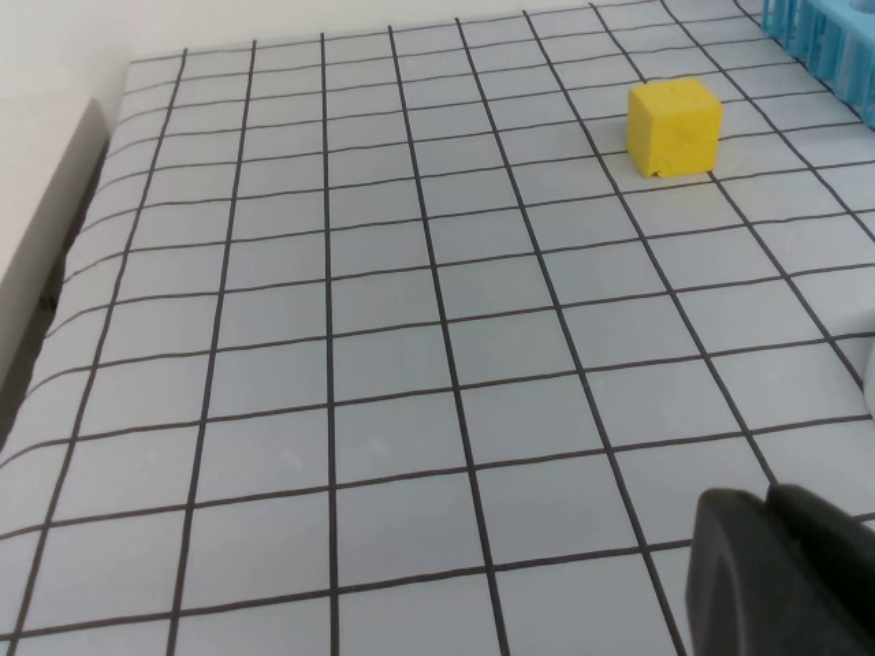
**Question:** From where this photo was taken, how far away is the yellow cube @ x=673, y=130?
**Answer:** Maybe 0.432m.

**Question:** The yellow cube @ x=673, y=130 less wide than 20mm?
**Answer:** Nope.

